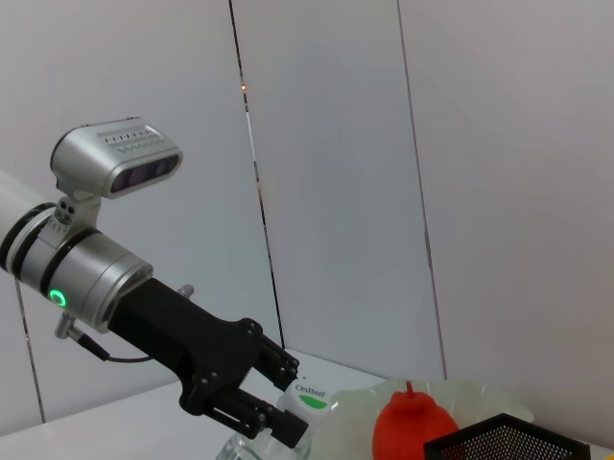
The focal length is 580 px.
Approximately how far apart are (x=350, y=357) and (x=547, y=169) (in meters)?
0.454

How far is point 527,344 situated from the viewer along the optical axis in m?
0.607

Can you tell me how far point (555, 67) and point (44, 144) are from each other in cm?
69.7

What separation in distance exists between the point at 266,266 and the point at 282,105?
0.294 metres

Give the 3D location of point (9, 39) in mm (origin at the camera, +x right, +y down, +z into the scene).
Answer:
(-433, -273, 833)

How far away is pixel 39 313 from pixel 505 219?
0.670 meters

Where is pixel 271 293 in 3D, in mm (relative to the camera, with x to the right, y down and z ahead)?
(-77, 113, 1049)

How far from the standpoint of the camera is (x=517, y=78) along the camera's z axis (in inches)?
21.90

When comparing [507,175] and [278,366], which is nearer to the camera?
[278,366]

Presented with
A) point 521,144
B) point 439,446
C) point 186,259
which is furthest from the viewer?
point 186,259

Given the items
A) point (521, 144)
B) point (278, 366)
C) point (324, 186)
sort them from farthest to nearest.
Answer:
point (324, 186), point (521, 144), point (278, 366)

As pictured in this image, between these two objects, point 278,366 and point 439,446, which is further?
point 278,366

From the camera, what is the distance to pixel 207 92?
98.0cm

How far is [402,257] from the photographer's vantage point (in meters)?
0.744

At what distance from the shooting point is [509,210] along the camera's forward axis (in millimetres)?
592

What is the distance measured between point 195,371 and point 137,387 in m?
0.594

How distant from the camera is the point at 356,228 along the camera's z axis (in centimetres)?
81.6

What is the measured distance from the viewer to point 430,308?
0.719 m

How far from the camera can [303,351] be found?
1.007 metres

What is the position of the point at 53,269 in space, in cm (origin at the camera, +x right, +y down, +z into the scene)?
(-17.9, 2.7, 40.4)

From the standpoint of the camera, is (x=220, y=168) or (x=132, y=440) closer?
(x=132, y=440)

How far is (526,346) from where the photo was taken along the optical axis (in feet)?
1.996

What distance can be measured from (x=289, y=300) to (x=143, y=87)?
0.426 meters
